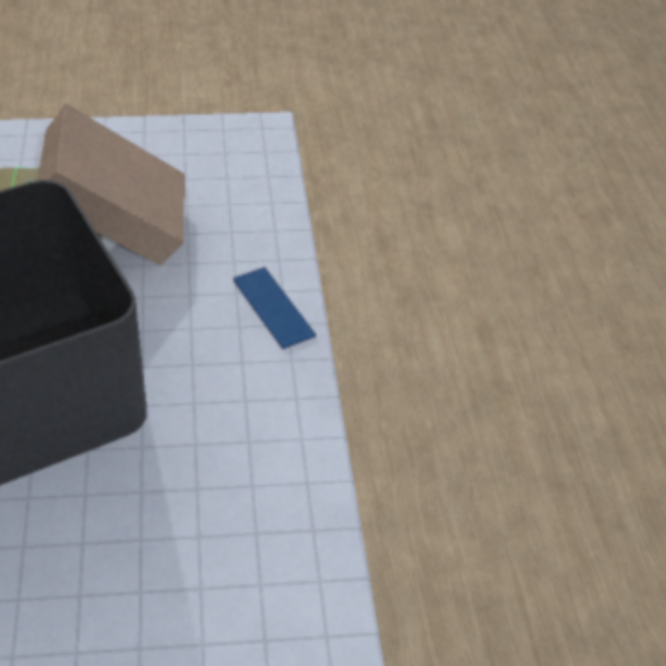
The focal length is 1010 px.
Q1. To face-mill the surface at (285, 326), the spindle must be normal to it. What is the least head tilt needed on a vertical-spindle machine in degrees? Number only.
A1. 0

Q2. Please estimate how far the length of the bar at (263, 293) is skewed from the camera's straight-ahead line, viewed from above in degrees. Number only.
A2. 34

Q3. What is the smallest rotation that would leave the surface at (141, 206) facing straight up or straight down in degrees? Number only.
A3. 38

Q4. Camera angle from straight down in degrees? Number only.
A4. 44

